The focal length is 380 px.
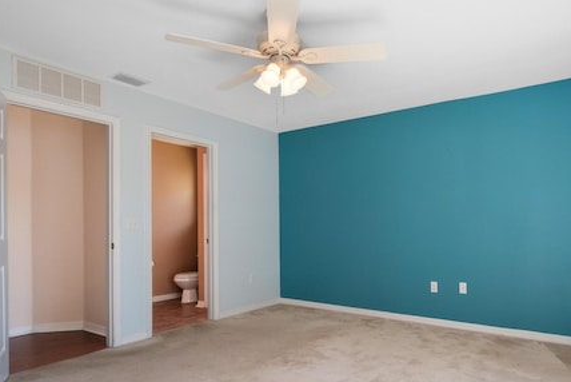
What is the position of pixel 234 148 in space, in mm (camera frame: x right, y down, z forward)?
(-601, -498, 4842)

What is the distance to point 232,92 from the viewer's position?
3957mm

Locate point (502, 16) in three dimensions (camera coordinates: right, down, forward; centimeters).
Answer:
(136, -108, 234)

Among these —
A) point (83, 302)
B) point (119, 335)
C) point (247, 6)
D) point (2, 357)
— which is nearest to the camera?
point (247, 6)

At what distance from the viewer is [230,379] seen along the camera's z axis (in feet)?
8.71

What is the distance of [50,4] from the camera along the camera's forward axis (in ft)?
8.23

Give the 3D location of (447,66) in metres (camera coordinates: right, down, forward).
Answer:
(1.34, -1.02, 3.10)

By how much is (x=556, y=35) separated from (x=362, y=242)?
2794mm

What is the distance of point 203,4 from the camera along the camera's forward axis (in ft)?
7.81

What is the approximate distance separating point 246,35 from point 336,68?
871mm

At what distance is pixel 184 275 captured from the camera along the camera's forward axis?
18.2 feet

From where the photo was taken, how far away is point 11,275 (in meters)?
4.20

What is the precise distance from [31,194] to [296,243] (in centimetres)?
302

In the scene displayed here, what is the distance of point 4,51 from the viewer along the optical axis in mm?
3152

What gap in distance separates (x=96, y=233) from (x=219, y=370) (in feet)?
7.29

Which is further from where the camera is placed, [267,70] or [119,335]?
[119,335]

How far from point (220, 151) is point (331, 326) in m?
2.38

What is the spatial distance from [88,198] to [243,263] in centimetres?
184

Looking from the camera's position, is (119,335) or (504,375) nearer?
(504,375)

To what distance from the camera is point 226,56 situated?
3.08 metres

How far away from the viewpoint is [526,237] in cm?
337

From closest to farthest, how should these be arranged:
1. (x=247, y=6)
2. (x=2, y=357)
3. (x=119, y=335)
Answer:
(x=247, y=6) < (x=2, y=357) < (x=119, y=335)

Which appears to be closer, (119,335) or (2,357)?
(2,357)
